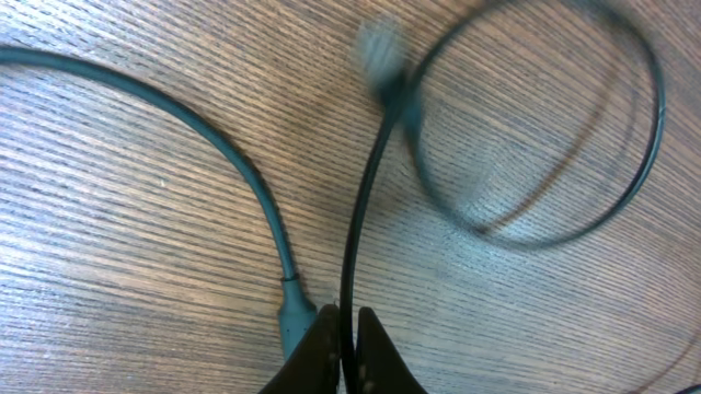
The round coil at (646, 131) or the blurred pale connector at (378, 49): which one is farther away from the camera?
round coil

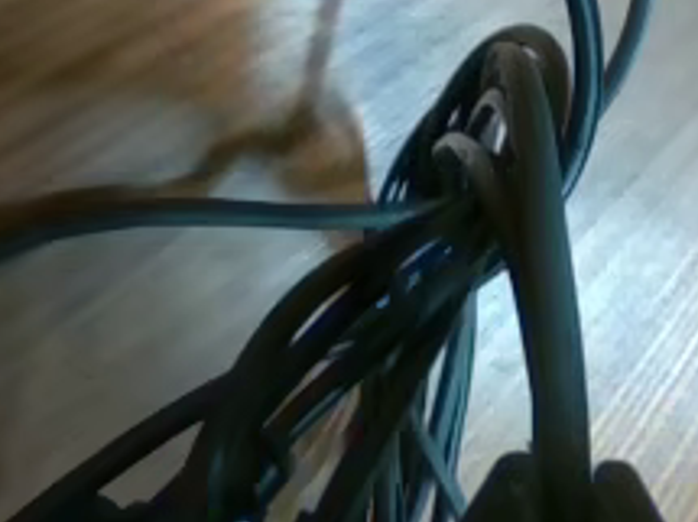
Pixel (293, 154) or pixel (4, 183): which one is farther away from the camera?
pixel (293, 154)

